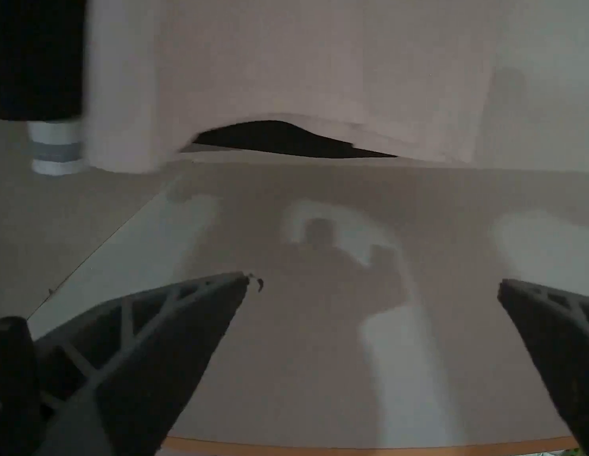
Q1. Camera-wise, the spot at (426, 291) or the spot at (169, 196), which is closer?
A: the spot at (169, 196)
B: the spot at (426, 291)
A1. B

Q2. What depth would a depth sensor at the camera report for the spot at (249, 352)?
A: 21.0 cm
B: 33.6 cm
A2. B

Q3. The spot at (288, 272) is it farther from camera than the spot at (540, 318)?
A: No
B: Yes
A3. B

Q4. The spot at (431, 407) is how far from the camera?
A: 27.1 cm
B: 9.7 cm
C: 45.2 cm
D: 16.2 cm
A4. A

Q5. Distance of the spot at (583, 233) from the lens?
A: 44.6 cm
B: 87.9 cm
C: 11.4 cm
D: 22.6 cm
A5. A

